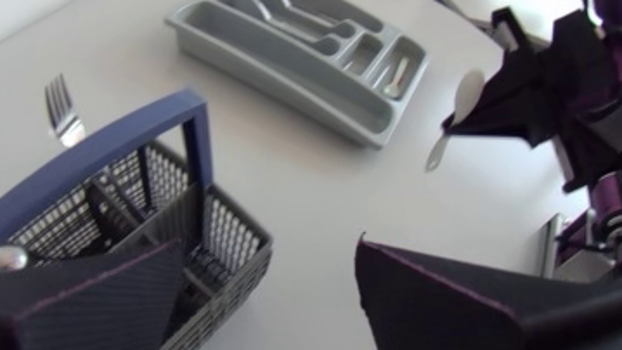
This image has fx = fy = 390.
Is it the case that pixel (262, 196) is closer to the camera than the basket located at (148, 233)? Write 1 for yes and 0 for no. 0
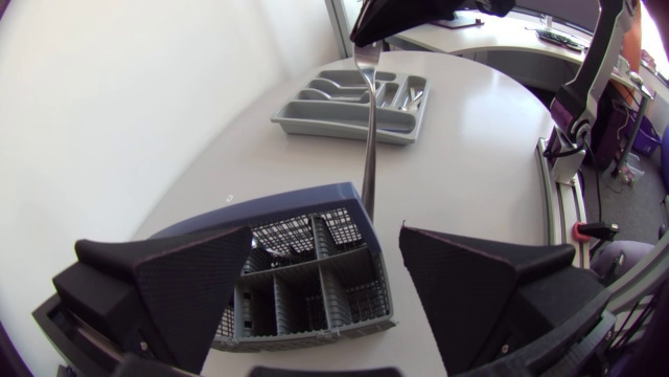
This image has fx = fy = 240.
Is it the case that pixel (336, 59) is closer to the camera than the basket located at (303, 304)? Write 1 for yes and 0 for no. 0
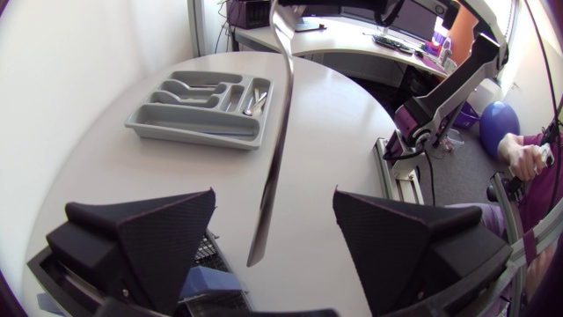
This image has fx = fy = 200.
Is it the case that pixel (443, 151) is closer to the camera than pixel (327, 94)? Write 1 for yes and 0 for no. 0
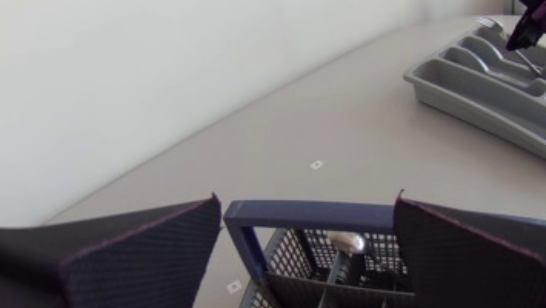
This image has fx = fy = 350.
Is it the case that pixel (422, 285) is closer to the camera than pixel (254, 70)? Write 1 for yes and 0 for no. 1
